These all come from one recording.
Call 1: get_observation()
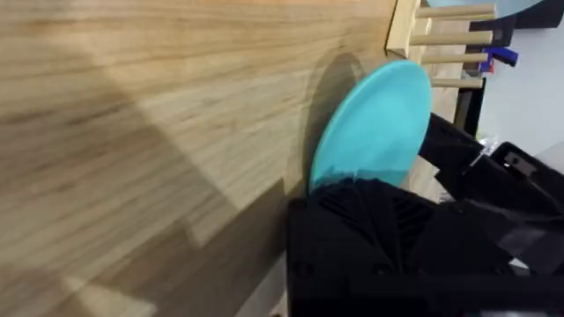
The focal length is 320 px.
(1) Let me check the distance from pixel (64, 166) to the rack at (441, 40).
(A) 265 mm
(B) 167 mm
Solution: (A) 265 mm
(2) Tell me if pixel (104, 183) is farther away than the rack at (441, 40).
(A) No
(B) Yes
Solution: (A) No
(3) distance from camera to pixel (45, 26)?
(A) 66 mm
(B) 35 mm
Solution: (A) 66 mm
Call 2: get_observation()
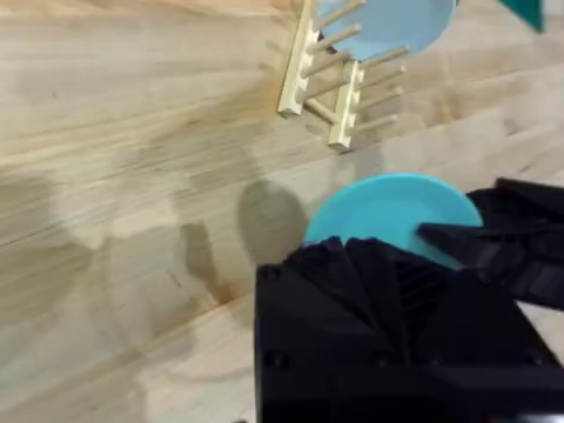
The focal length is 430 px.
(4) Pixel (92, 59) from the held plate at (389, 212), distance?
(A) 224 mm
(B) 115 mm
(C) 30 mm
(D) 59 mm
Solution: (A) 224 mm
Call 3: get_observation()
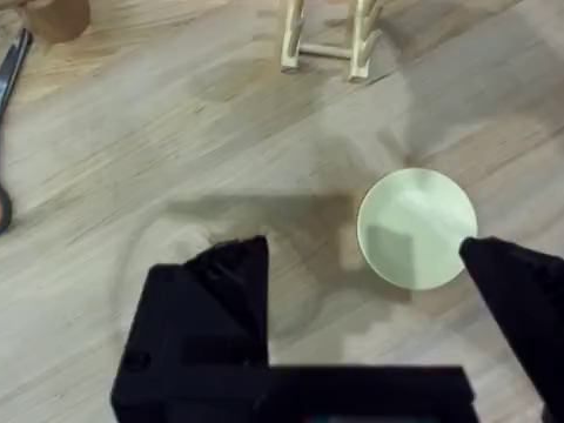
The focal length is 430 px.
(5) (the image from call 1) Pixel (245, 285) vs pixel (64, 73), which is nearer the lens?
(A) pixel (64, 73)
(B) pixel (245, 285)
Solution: (A) pixel (64, 73)
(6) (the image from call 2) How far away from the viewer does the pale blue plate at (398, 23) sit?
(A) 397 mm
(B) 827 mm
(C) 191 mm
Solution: (A) 397 mm
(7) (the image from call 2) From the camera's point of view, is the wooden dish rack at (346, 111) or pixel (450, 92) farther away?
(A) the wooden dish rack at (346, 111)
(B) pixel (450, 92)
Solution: (B) pixel (450, 92)
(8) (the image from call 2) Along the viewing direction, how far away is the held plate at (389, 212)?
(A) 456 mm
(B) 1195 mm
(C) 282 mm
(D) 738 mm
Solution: (C) 282 mm
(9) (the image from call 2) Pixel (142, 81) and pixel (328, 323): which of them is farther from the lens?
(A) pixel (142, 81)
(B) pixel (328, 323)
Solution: (A) pixel (142, 81)
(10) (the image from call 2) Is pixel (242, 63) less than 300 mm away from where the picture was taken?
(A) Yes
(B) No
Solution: (B) No
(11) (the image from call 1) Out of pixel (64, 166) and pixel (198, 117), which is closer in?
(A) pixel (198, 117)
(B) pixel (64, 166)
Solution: (B) pixel (64, 166)
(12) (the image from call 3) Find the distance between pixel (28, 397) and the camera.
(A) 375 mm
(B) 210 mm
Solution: (A) 375 mm
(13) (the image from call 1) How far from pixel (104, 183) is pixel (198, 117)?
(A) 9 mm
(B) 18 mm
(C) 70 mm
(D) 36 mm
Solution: (D) 36 mm
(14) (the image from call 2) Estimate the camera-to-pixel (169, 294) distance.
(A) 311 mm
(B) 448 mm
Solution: (A) 311 mm
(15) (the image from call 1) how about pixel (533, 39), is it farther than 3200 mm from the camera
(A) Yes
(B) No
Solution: (B) No
